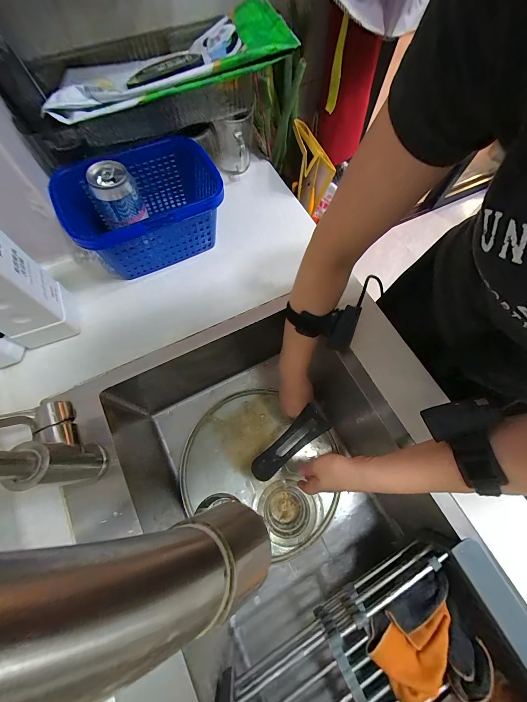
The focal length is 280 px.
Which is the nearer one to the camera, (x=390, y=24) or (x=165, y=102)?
(x=165, y=102)

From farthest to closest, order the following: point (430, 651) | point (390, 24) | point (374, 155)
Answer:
1. point (390, 24)
2. point (430, 651)
3. point (374, 155)

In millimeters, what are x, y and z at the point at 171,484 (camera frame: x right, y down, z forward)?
(-172, 250, 512)

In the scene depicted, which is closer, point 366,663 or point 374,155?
point 374,155

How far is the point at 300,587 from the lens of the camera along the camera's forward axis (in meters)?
0.480

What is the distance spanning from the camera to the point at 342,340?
1.359ft

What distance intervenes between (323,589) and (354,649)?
12.2 centimetres

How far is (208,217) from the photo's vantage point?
423mm

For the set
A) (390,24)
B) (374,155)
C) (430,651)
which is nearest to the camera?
(374,155)

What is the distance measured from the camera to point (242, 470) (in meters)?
0.547

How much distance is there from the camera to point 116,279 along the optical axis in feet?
1.523

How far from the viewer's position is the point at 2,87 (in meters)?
0.352

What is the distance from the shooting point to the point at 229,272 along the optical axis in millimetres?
479

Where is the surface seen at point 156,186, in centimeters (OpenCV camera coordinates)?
(-18.3, -28.1, 47.0)

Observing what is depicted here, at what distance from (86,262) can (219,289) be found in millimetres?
210

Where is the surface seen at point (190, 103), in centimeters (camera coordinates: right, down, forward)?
(-10.5, -36.0, 39.9)

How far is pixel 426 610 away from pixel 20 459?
50.5 cm

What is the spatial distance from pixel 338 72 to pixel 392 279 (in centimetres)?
41.4

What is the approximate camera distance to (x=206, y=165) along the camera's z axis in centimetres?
43.0

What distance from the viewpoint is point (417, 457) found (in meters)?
0.326

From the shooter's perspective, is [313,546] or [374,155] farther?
[313,546]

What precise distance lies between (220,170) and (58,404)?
1.692 ft

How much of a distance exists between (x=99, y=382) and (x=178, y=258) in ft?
0.785
